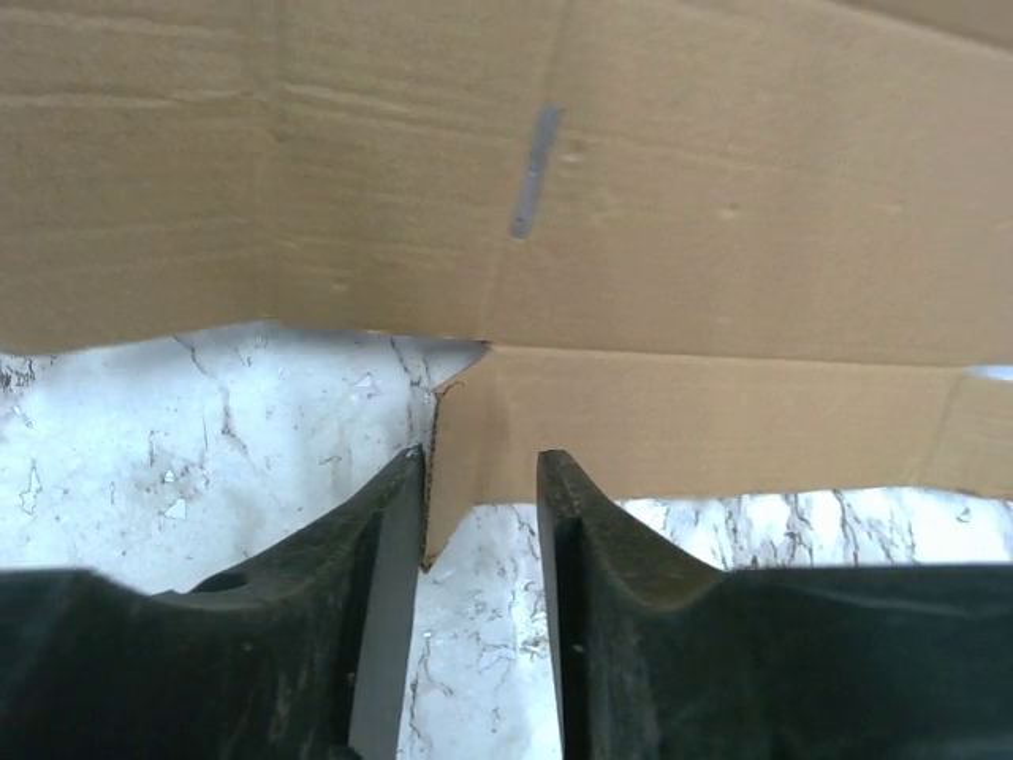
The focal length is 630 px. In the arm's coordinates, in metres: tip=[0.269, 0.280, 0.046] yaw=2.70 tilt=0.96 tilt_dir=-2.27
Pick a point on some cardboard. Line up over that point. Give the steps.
Cardboard: at (754, 288)
Where the gripper would land: (453, 452)
Gap right in the image: about 0.078 m
Gap up in the image: about 0.045 m
Image right, in the arm's axes = (cos(yaw), sin(yaw)) = (cos(2.70), sin(2.70)) = (-0.904, 0.427)
Image up, in the arm's axes = (-sin(yaw), cos(yaw)) = (-0.427, -0.904)
Move = gap right * image right + gap up * image up = 0.078 * (-0.904, 0.427) + 0.045 * (-0.427, -0.904) = (-0.090, -0.007) m
Target = tip + move = (0.269, 0.280) + (-0.090, -0.007) = (0.179, 0.273) m
Length of the move = sqrt((-0.090)^2 + (-0.007)^2) = 0.090 m
Lined up before the move (within 0.02 m)? 0.090 >= 0.02, so no
